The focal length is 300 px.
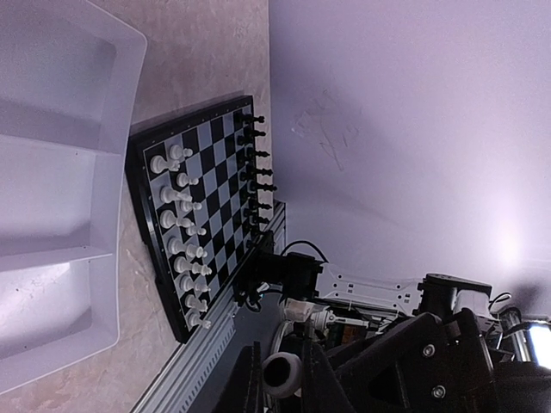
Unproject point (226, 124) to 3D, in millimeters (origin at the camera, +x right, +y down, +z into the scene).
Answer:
(-70, -117, 416)

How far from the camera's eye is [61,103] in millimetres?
183

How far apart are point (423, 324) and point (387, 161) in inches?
22.93

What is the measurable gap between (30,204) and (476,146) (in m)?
0.745

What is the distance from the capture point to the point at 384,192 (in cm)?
68.7

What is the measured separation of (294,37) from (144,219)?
1.713 feet

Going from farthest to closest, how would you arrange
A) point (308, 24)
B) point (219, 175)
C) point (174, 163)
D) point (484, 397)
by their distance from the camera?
1. point (308, 24)
2. point (219, 175)
3. point (174, 163)
4. point (484, 397)

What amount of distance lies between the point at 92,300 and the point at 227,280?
27.3cm

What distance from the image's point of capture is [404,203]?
2.235 ft

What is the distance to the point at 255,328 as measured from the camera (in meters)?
0.693

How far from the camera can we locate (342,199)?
731mm

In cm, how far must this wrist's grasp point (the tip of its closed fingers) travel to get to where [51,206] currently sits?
20.4

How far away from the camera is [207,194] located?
15.52 inches

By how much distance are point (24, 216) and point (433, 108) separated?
685mm

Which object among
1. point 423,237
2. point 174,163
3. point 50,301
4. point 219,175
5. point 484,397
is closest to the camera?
point 484,397

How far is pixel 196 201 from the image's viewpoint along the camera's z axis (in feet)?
1.215

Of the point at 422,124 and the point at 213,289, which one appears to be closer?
the point at 213,289

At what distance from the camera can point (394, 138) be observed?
0.624 m

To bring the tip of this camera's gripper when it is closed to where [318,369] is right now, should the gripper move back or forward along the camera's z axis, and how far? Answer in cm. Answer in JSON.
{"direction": "back", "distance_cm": 2.0}

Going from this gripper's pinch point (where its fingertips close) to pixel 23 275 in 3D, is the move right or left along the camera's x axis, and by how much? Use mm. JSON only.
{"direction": "left", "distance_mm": 188}

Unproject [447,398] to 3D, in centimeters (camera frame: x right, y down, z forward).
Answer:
(8.2, 9.2, 10.9)

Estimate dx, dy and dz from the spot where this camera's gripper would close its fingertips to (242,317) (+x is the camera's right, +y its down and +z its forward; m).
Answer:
(-0.073, 0.180, 0.514)

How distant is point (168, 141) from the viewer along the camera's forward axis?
0.985ft

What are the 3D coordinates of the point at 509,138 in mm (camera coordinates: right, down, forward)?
(516, -153, 525)

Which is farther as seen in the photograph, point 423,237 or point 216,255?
point 423,237

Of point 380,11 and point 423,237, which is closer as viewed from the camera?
point 380,11

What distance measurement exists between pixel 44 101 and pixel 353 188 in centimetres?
64.8
